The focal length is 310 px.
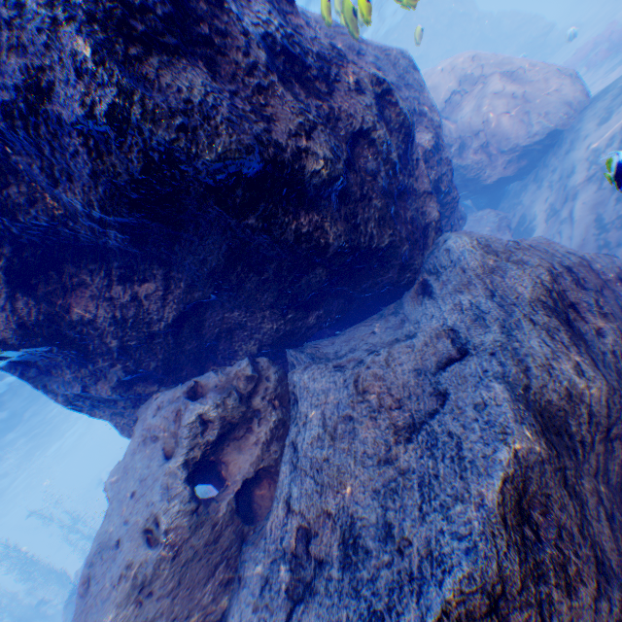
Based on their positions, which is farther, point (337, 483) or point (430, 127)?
point (430, 127)

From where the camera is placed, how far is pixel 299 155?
2824mm

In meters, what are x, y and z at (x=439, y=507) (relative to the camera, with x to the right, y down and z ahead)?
(0.99, 1.51, 2.39)

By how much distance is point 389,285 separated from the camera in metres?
5.16

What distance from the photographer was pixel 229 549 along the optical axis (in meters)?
3.70

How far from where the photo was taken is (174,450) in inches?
156

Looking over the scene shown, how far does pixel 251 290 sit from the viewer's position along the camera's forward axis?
13.8 ft

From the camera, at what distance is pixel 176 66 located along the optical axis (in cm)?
222

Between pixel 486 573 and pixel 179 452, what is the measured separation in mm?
3308

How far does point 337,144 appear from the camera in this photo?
329 centimetres

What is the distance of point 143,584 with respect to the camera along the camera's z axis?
3436mm

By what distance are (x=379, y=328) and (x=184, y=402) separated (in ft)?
10.6

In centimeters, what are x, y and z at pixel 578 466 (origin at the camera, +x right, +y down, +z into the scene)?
(226, 131, 262)

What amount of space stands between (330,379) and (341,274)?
148 cm

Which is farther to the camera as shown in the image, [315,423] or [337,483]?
[315,423]

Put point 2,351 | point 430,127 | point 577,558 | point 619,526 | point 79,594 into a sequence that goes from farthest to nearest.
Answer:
point 430,127 → point 79,594 → point 2,351 → point 619,526 → point 577,558

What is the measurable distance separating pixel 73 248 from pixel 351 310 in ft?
13.6

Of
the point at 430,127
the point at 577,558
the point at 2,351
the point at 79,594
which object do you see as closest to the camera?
the point at 577,558

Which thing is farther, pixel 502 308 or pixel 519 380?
pixel 502 308

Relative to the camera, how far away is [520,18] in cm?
2802

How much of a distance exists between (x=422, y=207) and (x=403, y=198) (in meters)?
0.77

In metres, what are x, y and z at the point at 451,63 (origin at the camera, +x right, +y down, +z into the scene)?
(5.31, -9.36, 11.77)

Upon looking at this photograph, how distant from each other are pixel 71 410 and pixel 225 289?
40.4 metres
